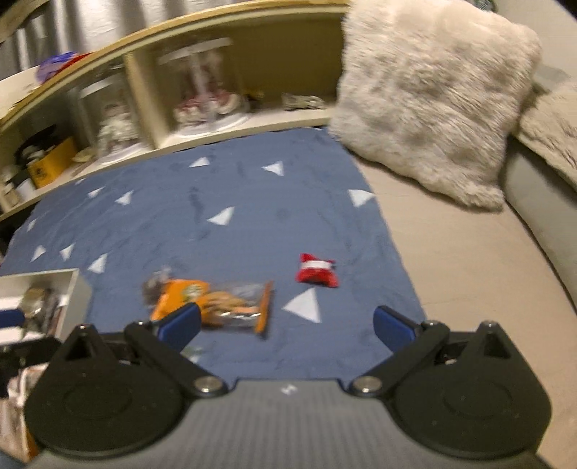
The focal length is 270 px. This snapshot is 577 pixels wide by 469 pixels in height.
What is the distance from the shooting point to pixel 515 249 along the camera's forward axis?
303mm

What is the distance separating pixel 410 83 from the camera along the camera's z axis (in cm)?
31.5

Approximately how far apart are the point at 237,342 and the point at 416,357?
21.7cm

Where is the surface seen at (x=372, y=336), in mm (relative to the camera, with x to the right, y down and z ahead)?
(81, 88, 240)

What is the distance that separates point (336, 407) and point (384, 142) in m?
0.43

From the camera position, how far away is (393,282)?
0.919 ft

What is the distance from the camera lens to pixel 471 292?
0.886 ft

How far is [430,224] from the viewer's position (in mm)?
351

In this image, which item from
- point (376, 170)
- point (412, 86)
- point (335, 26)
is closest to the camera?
point (412, 86)

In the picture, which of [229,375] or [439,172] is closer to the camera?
[229,375]

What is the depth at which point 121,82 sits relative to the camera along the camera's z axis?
450 mm

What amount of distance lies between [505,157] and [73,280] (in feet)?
2.24

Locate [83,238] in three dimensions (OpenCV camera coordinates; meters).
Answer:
(-0.359, -0.012, 0.370)

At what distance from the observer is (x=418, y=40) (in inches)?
11.00

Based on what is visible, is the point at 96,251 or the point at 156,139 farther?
the point at 156,139

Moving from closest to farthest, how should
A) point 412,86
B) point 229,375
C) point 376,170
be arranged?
point 229,375, point 412,86, point 376,170

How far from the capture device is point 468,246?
1.044 ft

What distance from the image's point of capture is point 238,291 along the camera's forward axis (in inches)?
10.62

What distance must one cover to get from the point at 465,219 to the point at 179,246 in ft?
1.40

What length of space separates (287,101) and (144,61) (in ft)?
1.18

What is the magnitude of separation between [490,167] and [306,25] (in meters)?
0.62

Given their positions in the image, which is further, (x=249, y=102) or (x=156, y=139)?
(x=249, y=102)

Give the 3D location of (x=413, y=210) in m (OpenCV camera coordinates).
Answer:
(0.189, -0.053, 0.375)
